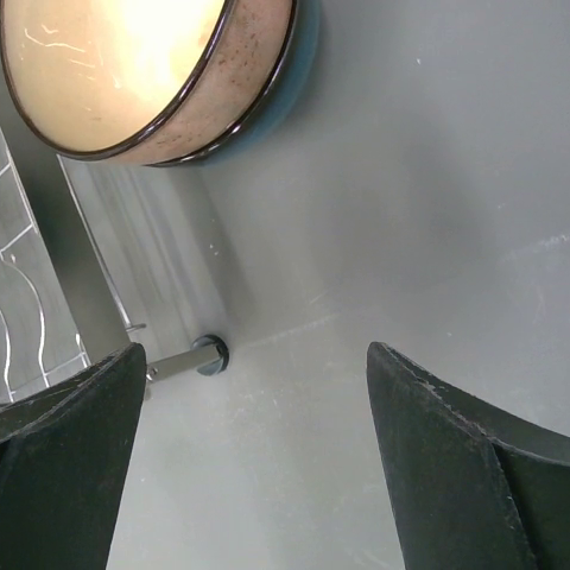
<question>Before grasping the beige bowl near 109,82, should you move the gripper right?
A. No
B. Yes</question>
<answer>A. No</answer>
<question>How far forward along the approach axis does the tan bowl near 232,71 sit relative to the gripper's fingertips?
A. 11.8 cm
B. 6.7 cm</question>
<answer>B. 6.7 cm</answer>
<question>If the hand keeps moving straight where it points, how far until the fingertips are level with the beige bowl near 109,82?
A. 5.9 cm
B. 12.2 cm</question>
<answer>B. 12.2 cm</answer>
